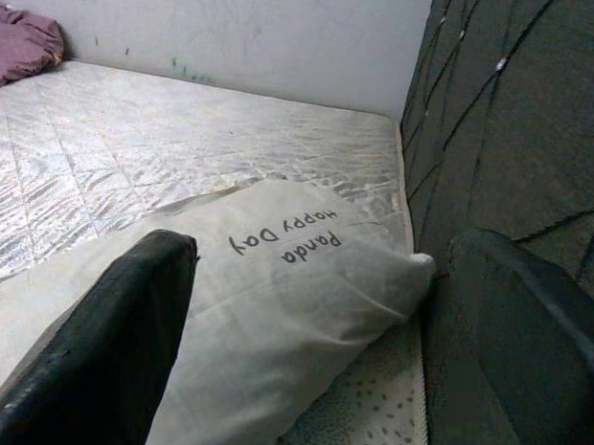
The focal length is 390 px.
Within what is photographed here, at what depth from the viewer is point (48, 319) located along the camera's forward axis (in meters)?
0.324

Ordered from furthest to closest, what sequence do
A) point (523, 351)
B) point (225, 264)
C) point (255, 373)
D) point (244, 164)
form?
point (244, 164)
point (225, 264)
point (255, 373)
point (523, 351)

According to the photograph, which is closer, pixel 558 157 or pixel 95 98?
pixel 558 157

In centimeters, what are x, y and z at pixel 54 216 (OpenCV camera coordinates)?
(-42.3, -1.0, 67.7)

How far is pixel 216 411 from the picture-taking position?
0.306 meters

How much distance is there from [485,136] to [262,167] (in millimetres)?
539

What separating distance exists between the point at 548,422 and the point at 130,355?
7.2cm

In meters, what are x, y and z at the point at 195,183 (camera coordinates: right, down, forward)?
(-0.212, -0.082, 0.817)

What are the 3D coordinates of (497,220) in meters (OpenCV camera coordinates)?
(0.192, -0.002, 0.375)

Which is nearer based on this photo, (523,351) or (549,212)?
(523,351)

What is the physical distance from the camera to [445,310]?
46.4cm

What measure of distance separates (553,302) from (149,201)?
75.6cm

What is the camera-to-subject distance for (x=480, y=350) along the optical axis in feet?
0.297

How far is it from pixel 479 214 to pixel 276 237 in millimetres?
223

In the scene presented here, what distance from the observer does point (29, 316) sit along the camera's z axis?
0.328 meters

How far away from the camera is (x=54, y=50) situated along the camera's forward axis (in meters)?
1.321

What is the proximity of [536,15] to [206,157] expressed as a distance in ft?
2.281

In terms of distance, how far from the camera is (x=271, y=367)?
1.133 feet

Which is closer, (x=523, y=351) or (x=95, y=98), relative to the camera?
(x=523, y=351)

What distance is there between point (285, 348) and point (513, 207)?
241mm

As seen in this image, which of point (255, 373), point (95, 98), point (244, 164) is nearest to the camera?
point (255, 373)

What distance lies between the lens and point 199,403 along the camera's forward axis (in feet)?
0.990

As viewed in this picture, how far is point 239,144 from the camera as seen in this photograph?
3.261 ft
